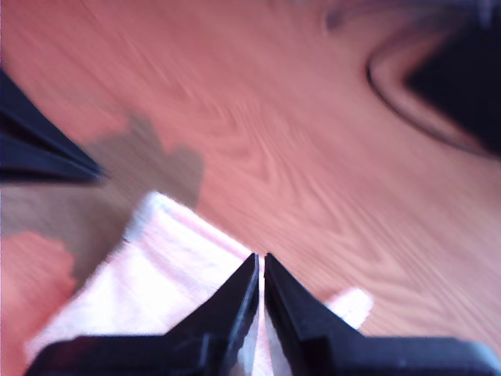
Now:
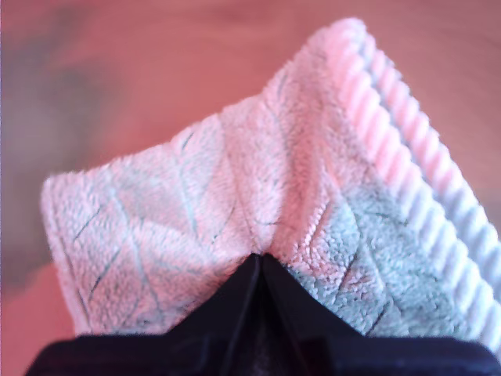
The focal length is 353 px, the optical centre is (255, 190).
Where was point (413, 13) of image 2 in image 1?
[356, 175]
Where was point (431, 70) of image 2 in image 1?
[364, 199]
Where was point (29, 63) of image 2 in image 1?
[163, 170]
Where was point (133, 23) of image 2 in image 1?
[224, 160]
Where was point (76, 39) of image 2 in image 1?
[191, 162]
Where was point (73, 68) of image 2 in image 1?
[190, 177]
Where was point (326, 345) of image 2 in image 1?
on the gripper
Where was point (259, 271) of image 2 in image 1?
on the gripper
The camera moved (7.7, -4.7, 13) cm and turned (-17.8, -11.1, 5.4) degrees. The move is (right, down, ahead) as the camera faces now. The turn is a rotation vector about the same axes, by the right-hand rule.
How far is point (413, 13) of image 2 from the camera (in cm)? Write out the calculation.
Match in image 1: (356, 175)
Lens distortion: small
Corrected for the turn = (356, 175) rotated by (17.8, 11.1, -5.4) degrees = (439, 38)
Disparity in x = 439 - 413 = 26 px
Pixels from centre = 439 - 255 = 184 px
Depth = (focal length * move right - pixels from centre * move ahead) / disparity = (353 * 7.7 - 184 * 13) / 26 = (2718.1 - 2392) / 26 = 326.1 / 26 = 12.5 cm
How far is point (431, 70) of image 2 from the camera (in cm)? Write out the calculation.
Match in image 1: (364, 199)
Lens distortion: small
Corrected for the turn = (364, 199) rotated by (17.8, 11.1, -5.4) degrees = (448, 66)
Disparity in x = 448 - 431 = 17 px
Pixels from centre = 448 - 255 = 193 px
Depth = (focal length * move right - pixels from centre * move ahead) / disparity = (353 * 7.7 - 193 * 13) / 17 = (2718.1 - 2509) / 17 = 209.1 / 17 = 12.3 cm
